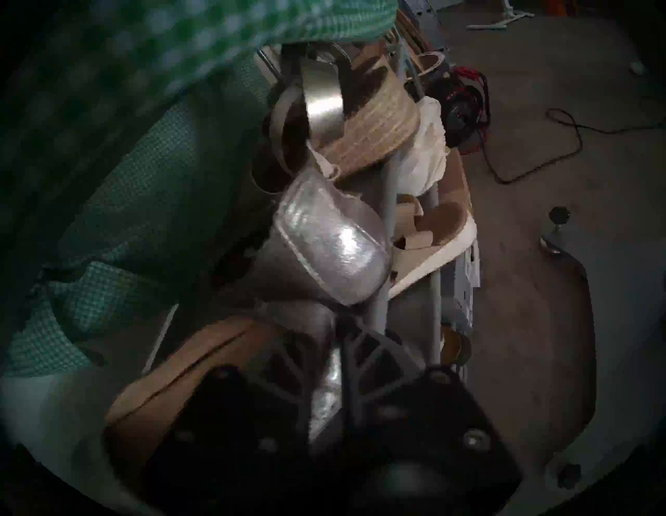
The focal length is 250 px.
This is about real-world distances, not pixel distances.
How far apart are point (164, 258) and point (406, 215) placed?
306mm

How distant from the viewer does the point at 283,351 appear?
0.09 meters

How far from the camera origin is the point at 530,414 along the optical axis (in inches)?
21.01

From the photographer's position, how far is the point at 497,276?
2.577ft

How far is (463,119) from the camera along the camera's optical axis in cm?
110.1

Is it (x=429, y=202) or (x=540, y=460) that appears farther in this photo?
(x=540, y=460)

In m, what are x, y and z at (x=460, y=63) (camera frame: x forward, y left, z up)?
(1.652, -0.973, 1.456)

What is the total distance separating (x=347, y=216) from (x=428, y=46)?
2.15 metres

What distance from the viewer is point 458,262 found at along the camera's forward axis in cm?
38.4

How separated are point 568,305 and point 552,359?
0.17 meters

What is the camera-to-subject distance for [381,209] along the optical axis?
7.77 inches

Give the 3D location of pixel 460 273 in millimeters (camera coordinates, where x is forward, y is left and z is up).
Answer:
(386, -203, -26)

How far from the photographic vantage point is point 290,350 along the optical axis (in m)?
0.10

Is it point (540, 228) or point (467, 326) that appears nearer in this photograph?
point (467, 326)

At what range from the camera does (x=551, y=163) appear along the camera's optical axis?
86.8cm

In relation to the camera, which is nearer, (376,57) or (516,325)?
(376,57)

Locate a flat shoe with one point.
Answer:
[328,388]

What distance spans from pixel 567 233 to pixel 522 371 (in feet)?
1.40
